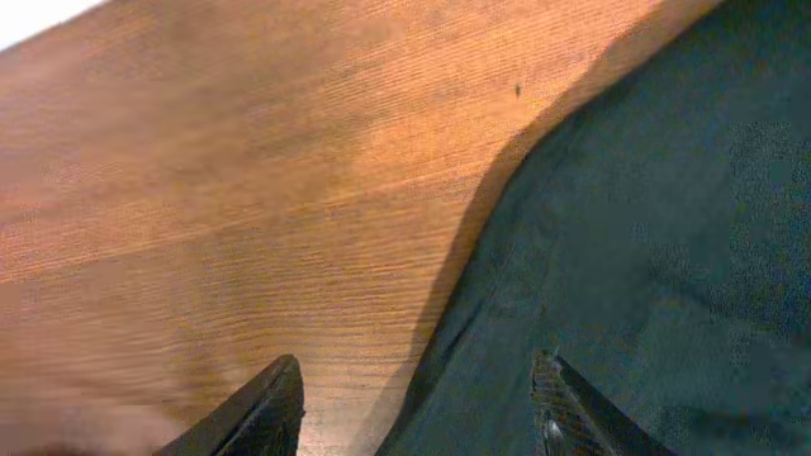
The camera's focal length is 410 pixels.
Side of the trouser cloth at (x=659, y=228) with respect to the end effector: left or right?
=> right
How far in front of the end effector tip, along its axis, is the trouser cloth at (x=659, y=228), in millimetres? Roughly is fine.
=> ~92 millimeters
